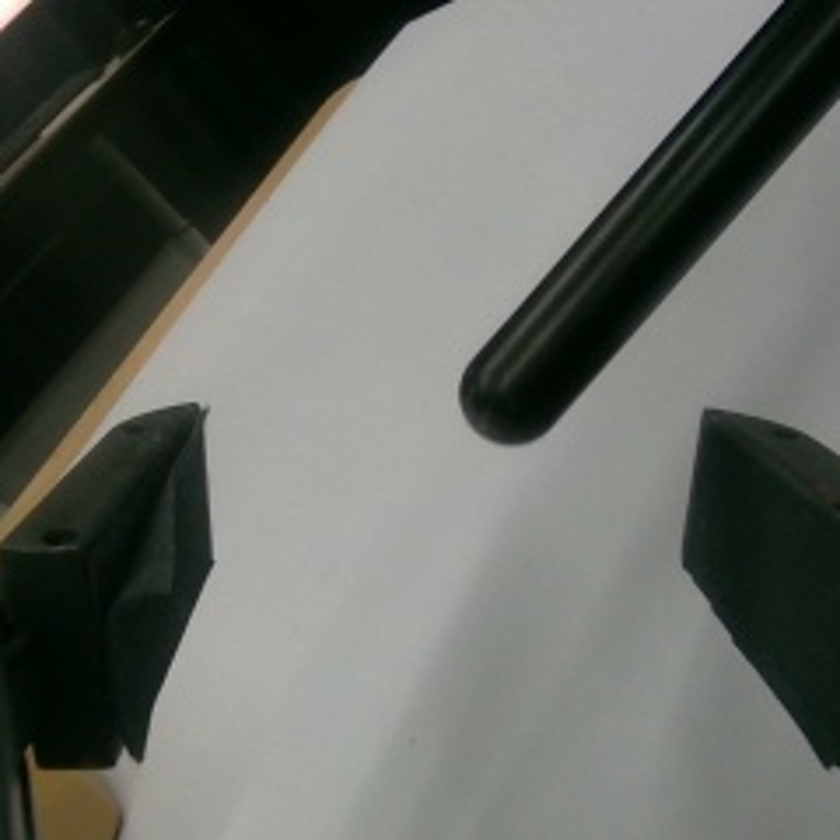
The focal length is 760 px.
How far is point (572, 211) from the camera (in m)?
0.27
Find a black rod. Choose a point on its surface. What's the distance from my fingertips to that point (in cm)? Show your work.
Where the fingertips would meet: at (445, 465), depth ≈ 11.2 cm
Black rod: at (820, 40), depth ≈ 7.9 cm
Forward = object depth - fingertip depth = 7.9 - 11.2 = -3.3 cm
Right of the fingertips ≈ 3.6 cm
Down from the fingertips ≈ -4.6 cm
Straight-line distance = sqrt(forward^2 + right^2 + down^2) = sqrt((-3.3)^2 + 3.6^2 + (-4.6)^2) = 6.7 cm
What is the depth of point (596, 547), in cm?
17.8
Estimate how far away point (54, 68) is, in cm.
154.1
